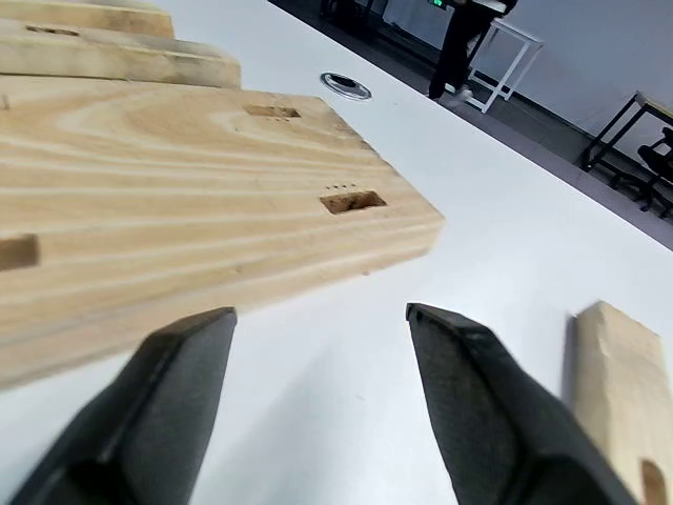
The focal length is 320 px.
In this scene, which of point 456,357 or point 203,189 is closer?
point 456,357

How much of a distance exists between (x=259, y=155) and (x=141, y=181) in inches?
2.29

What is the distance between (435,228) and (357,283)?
0.059m

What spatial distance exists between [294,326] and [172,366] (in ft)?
0.219

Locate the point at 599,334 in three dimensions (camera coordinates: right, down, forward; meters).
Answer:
(0.136, 0.028, 0.161)

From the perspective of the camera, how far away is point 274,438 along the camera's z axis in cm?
9.9

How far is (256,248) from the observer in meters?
0.123

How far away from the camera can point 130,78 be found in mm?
174

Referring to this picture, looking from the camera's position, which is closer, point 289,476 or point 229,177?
point 289,476

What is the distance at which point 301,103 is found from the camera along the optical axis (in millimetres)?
216

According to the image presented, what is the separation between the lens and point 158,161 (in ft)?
0.450

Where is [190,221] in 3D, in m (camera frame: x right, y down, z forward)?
(-0.054, -0.022, 0.122)

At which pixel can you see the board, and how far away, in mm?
[158, 210], 120 mm

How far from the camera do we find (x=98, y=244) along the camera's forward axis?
0.103 m

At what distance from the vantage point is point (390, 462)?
0.349ft

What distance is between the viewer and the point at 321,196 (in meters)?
0.156

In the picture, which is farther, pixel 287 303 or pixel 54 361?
pixel 287 303

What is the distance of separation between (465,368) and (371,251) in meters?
0.095
